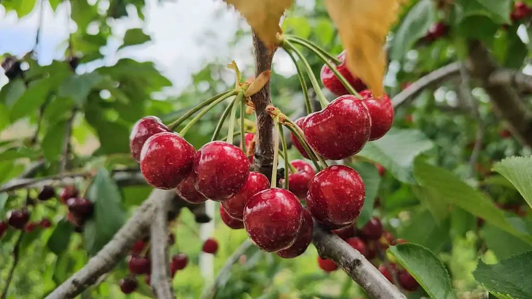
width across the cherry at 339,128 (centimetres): 2.4
